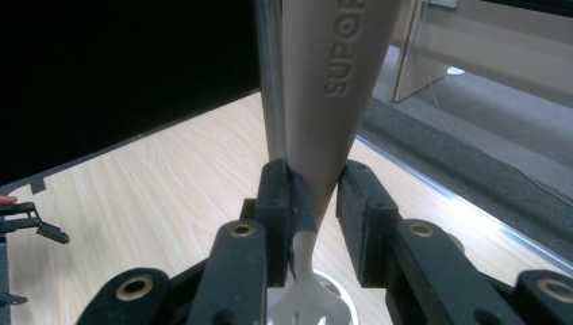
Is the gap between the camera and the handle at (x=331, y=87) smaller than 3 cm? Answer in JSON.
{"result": false}
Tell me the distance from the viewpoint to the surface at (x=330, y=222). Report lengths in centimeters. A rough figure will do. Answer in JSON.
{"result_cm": 46}
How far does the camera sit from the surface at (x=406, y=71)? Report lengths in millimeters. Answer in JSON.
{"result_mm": 1889}
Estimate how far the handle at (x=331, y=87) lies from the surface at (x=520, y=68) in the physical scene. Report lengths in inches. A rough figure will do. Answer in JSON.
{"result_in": 70}
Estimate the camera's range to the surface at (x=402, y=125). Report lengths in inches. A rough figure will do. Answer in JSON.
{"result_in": 72}
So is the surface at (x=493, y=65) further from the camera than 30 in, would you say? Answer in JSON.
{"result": true}
